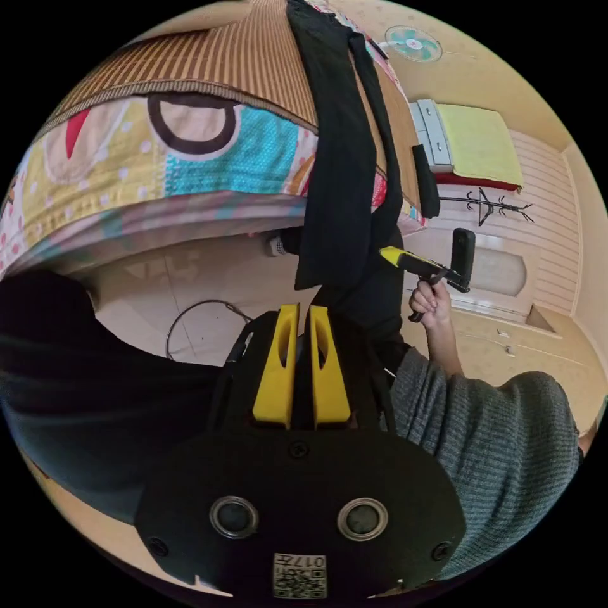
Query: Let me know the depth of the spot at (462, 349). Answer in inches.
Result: Roughly 33.6 inches.
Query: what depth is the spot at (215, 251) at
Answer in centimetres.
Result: 67.5 centimetres, roughly.
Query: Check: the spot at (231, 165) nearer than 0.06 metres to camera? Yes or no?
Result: No
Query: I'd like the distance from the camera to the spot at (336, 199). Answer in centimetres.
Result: The camera is 21.1 centimetres from the spot at (336, 199).
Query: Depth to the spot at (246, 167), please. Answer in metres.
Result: Somewhere near 0.122 metres.
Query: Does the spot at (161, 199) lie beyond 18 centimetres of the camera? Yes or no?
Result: No
